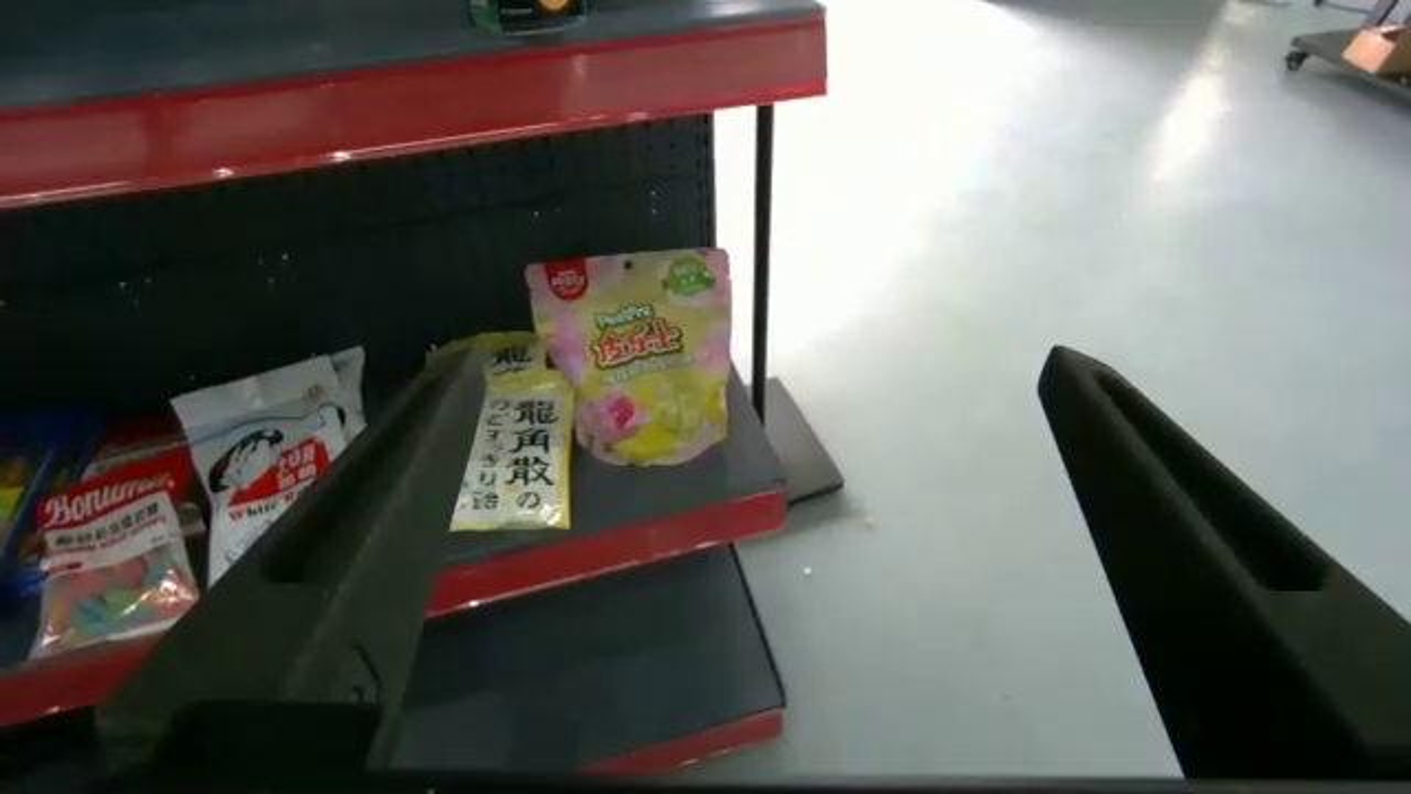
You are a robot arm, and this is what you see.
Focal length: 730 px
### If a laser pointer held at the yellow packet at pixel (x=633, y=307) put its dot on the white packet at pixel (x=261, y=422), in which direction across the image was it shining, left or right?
left

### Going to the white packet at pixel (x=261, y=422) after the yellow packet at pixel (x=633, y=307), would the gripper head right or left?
left

